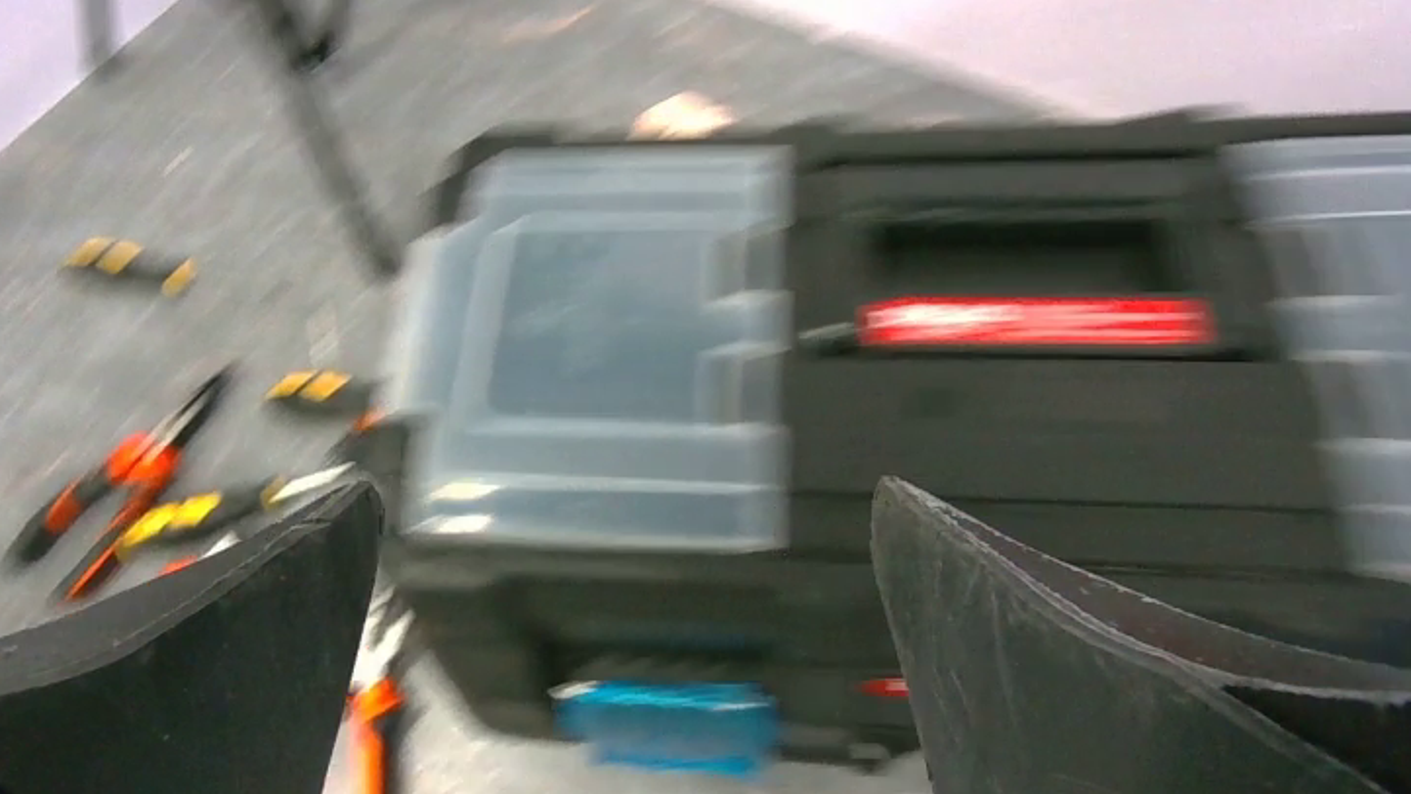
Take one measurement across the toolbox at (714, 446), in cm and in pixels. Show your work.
Real size: about 27.2 cm
Opposite edges: (362, 454), (1347, 432)
Size in the image = sqrt((1347 - 362)^2 + (454 - 432)^2) = 985 px
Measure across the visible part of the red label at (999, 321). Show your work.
Real size: about 10.0 cm
Opposite edges: (858, 321), (1210, 321)
Size in the image = 1210 - 858 = 352 px
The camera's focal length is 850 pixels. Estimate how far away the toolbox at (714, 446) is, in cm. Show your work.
Distance = focal length * real size / size in the image = 850 * 27.2 / 985 = 23.5 cm
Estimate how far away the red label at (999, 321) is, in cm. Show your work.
Distance = focal length * real size / size in the image = 850 * 10.0 / 352 = 24.1 cm
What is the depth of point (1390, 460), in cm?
21.6
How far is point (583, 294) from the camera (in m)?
0.271
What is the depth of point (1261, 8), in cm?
43.3
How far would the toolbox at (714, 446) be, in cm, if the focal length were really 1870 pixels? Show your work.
Distance = focal length * real size / size in the image = 1870 * 27.2 / 985 = 51.6 cm
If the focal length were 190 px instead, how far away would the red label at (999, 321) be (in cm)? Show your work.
Distance = focal length * real size / size in the image = 190 * 10.0 / 352 = 5.4 cm
